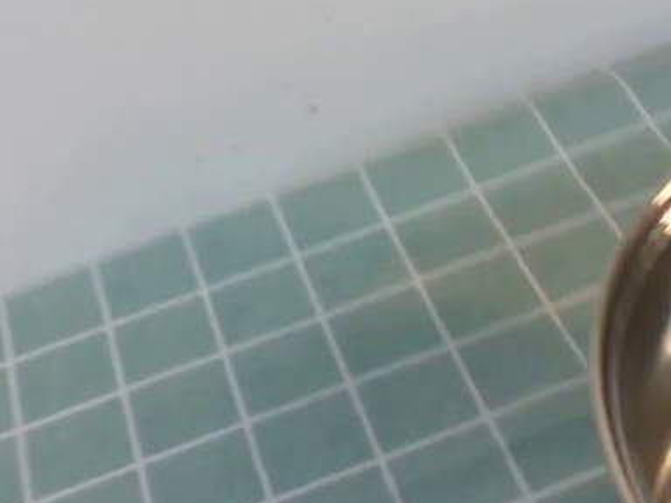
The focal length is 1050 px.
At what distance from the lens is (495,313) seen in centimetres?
51.1

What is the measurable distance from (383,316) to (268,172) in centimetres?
11.2

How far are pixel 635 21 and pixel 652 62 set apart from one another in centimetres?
3.6

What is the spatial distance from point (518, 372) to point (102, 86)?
238mm

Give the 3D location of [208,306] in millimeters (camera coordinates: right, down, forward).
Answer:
(-65, 28, 549)

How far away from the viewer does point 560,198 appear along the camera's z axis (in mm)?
554

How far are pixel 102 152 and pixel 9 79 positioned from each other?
0.209 feet

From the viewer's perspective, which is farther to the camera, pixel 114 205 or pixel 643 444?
pixel 114 205

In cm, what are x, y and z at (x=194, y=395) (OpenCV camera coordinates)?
(-6.7, 6.9, 51.2)

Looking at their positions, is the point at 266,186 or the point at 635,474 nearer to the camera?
the point at 635,474

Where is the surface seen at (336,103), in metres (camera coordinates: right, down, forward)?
(0.000, -0.079, 0.559)

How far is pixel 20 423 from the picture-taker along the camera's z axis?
0.521 metres

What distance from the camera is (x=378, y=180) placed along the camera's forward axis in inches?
23.17

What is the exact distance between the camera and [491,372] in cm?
48.9

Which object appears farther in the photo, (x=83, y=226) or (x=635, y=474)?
(x=83, y=226)

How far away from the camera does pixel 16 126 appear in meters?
0.504

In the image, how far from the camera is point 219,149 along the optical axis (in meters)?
0.555

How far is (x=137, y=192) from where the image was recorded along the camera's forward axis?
559 mm

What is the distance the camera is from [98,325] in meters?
0.554

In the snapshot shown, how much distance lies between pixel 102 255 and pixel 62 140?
3.35 inches

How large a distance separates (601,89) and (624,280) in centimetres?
26.4
